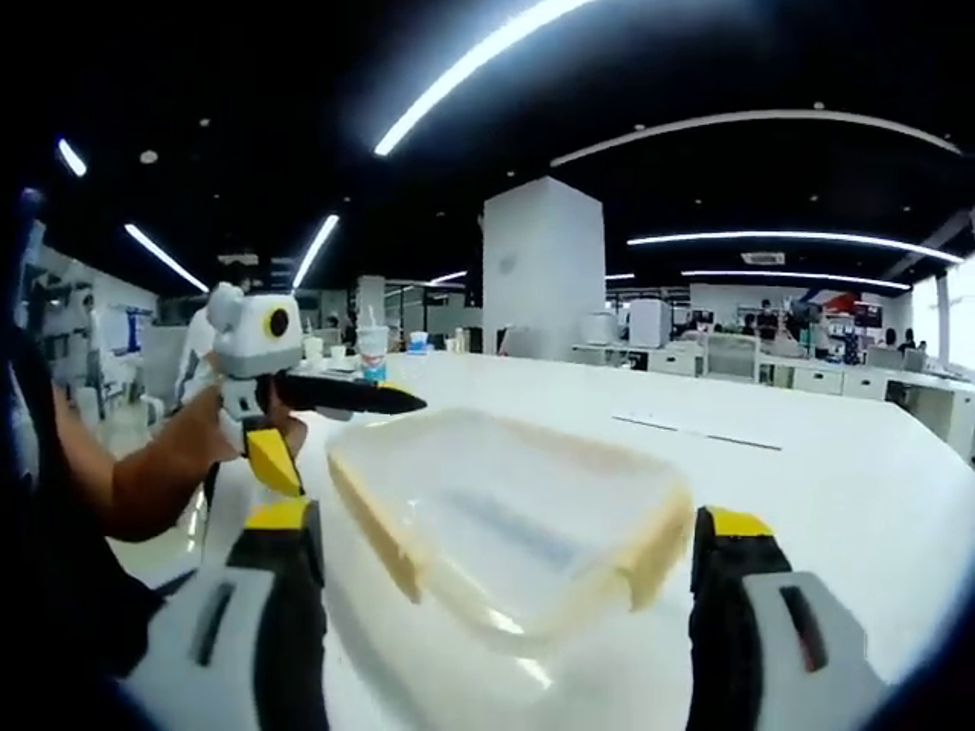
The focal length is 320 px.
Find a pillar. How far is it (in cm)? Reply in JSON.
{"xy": [543, 227], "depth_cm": 302.2}
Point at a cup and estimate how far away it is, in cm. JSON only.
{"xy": [370, 335], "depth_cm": 81.5}
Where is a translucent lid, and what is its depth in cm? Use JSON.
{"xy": [526, 524], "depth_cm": 22.5}
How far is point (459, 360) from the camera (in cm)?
144.7
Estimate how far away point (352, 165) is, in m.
2.620
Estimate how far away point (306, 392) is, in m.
0.242
